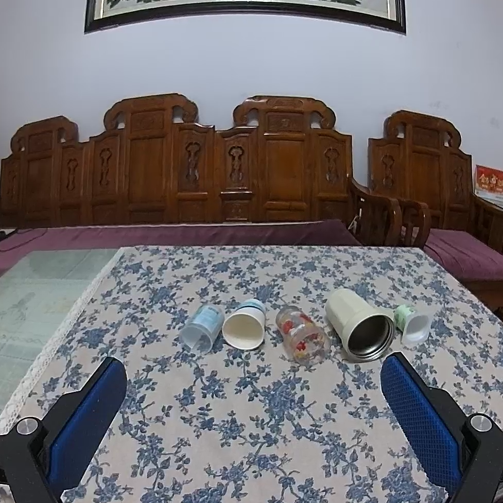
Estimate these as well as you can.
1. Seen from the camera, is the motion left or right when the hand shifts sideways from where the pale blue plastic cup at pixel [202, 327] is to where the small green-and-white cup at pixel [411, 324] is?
right
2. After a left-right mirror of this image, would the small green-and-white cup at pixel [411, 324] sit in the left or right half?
left
